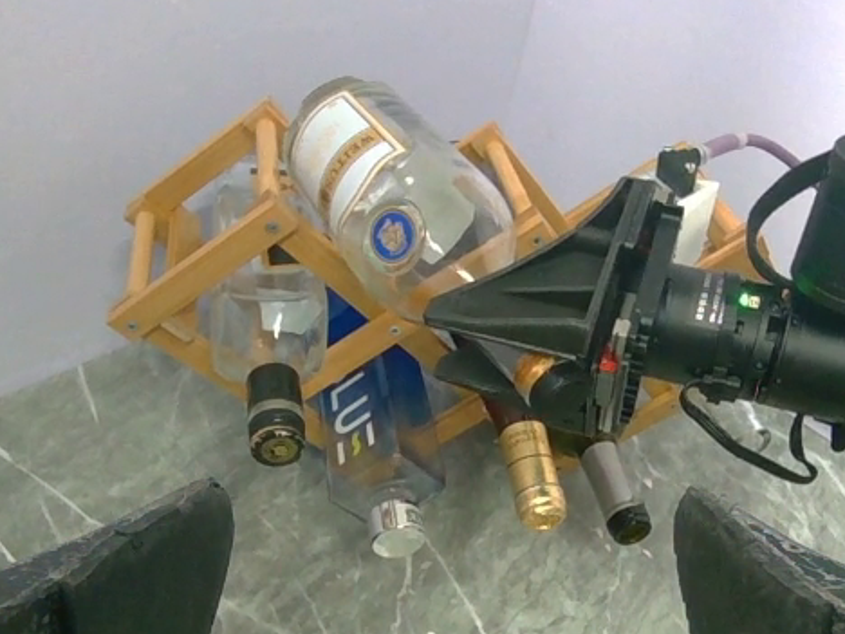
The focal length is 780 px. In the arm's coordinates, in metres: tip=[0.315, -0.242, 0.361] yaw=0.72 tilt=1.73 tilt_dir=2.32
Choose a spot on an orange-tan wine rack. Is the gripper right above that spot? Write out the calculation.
Orange-tan wine rack: at (262, 230)
Going straight down, the gripper lands: below the image
Gap right in the image: about -0.094 m
Gap up in the image: about 0.278 m
Image right, in the arm's axes = (cos(yaw), sin(yaw)) = (cos(0.72), sin(0.72)) = (0.752, 0.659)
Image up, in the arm's axes = (-sin(yaw), cos(yaw)) = (-0.659, 0.752)
Move = gap right * image right + gap up * image up = -0.094 * (0.752, 0.659) + 0.278 * (-0.659, 0.752) = (-0.254, 0.147) m
New position = tip + move = (0.315, -0.242) + (-0.254, 0.147) = (0.061, -0.095) m
Length of the move = sqrt((-0.254)^2 + 0.147^2) = 0.293 m
Lined up (within 0.02 m)? 0.293 >= 0.02, so no
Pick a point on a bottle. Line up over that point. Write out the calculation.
Bottle: at (412, 208)
Going straight down, the gripper lands: below the image
Gap right in the image: about -0.016 m
Gap up in the image: about 0.277 m
Image right, in the arm's axes = (cos(yaw), sin(yaw)) = (cos(0.72), sin(0.72)) = (0.752, 0.659)
Image up, in the arm's axes = (-sin(yaw), cos(yaw)) = (-0.659, 0.752)
Move = gap right * image right + gap up * image up = -0.016 * (0.752, 0.659) + 0.277 * (-0.659, 0.752) = (-0.195, 0.198) m
New position = tip + move = (0.315, -0.242) + (-0.195, 0.198) = (0.120, -0.044) m
Length of the move = sqrt((-0.195)^2 + 0.198^2) = 0.278 m
Lined up before moving (within 0.02 m)? 0.278 >= 0.02, so no
